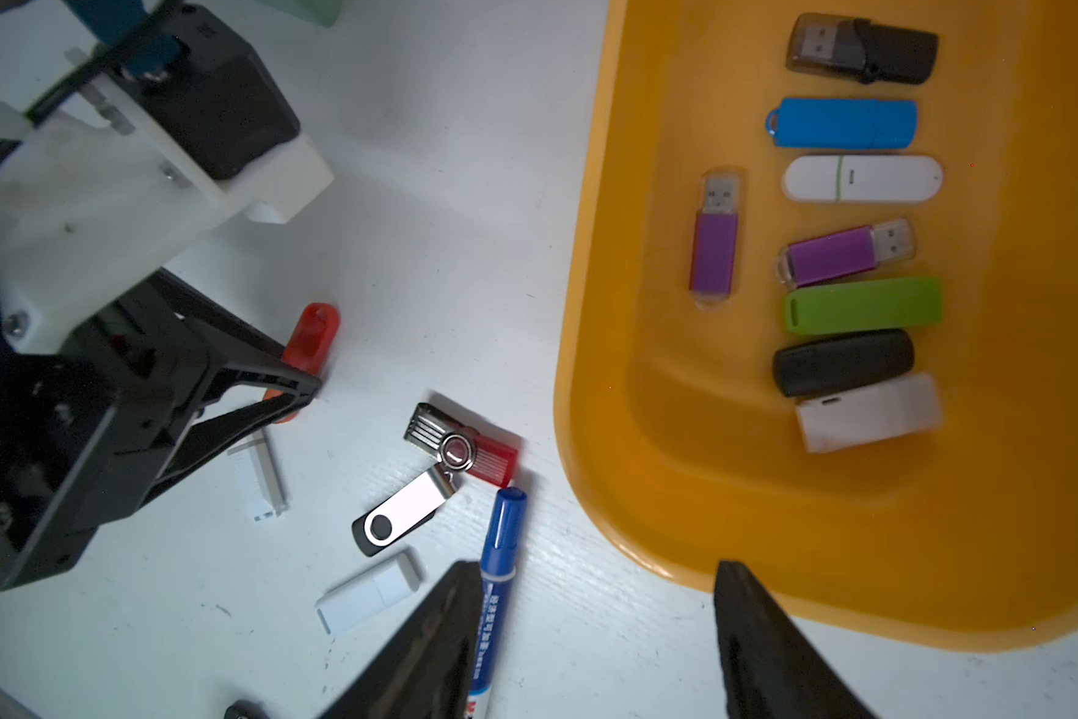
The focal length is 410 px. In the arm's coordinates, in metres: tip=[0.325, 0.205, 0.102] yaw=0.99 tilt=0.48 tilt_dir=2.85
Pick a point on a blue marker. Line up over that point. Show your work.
Blue marker: at (501, 544)
Where the gripper would land: (601, 529)
Error right in the image ≈ -0.052 m
Error up in the image ≈ -0.033 m
Image right, in the arm's axes = (cos(yaw), sin(yaw)) = (cos(0.99), sin(0.99)) = (0.549, 0.836)
Image up, in the arm's axes = (-sin(yaw), cos(yaw)) = (-0.836, 0.549)
Move = error right · image right + error up · image up = -0.052 · (0.549, 0.836) + (-0.033) · (-0.836, 0.549) = (-0.001, -0.062) m
New position = tip + move = (0.325, 0.205) + (-0.001, -0.062) = (0.324, 0.143) m
Length of the move = √((-0.001)² + (-0.062)²) = 0.062 m
Lined up to begin with (within 0.02 m)? 0.062 ≥ 0.02, so no
